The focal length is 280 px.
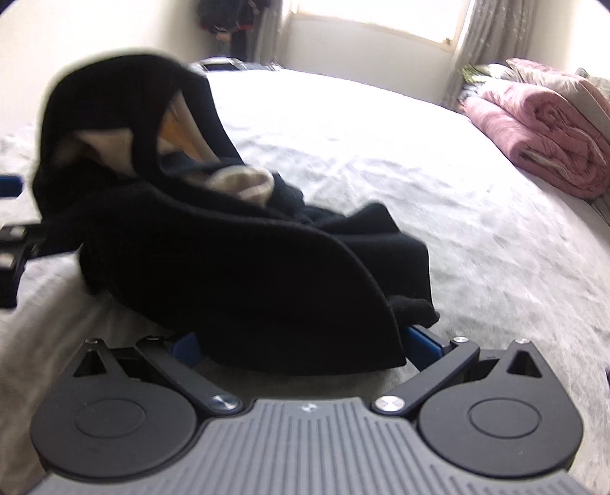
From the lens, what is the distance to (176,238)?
106 mm

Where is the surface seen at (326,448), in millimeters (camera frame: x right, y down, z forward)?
(4, 36, 44)

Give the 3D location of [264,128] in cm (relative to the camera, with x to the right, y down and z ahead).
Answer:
(-7.8, -22.9, 48.5)

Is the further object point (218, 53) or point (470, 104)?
point (218, 53)

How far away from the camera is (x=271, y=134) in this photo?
46.5cm

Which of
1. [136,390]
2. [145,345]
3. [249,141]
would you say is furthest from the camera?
[249,141]

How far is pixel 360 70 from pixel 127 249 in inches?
99.58

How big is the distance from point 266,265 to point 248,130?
0.429m

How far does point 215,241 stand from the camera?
10.8 cm

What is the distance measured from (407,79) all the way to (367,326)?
2.498m

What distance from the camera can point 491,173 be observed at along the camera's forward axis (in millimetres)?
545

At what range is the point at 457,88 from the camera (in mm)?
1725

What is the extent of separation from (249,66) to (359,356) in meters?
1.601

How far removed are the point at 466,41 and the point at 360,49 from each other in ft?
2.993

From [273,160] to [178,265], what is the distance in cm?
30.5

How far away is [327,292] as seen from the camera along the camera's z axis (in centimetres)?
11.6

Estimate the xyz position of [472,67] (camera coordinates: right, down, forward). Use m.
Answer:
(1.277, -1.428, 1.557)

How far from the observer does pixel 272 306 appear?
0.118 m

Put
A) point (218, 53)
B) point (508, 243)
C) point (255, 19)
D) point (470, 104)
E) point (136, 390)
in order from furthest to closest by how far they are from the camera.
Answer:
point (218, 53) → point (255, 19) → point (470, 104) → point (508, 243) → point (136, 390)

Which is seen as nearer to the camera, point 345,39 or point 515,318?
point 515,318

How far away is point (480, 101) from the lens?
973 mm

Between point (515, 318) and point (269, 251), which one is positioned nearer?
point (269, 251)

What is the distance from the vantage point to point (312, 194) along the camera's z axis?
0.322 metres
